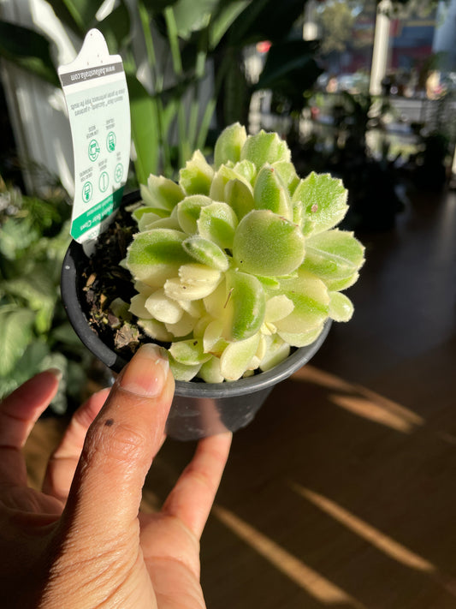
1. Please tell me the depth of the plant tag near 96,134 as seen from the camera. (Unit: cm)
23.5 centimetres
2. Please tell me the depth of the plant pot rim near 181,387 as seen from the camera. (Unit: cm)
23.4 centimetres
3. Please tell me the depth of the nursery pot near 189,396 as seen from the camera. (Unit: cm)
23.5 centimetres
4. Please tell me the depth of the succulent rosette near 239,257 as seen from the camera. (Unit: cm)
22.6 centimetres
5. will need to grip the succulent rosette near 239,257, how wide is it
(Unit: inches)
3.4 inches
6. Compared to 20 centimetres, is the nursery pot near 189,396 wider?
No
